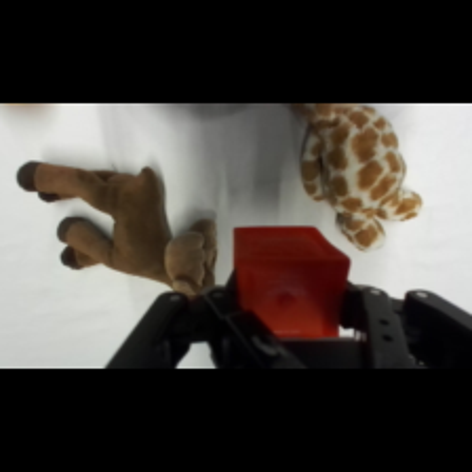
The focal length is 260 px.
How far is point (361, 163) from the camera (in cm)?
23.5
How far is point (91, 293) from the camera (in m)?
0.331
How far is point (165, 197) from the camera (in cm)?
29.4
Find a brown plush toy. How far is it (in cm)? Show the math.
Position in the image: (144, 245)
Opposite edges: (107, 265), (128, 174)
Size in pixels = sqrt((128 - 107)**2 + (265 - 174)**2) = 93 px
Real size ~ 9.7 cm
Distance from the camera = focal length * real size / size in pixels = 260 * 9.7 / 93 = 27.1 cm
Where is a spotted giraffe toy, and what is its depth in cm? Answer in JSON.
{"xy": [352, 159], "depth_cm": 23.6}
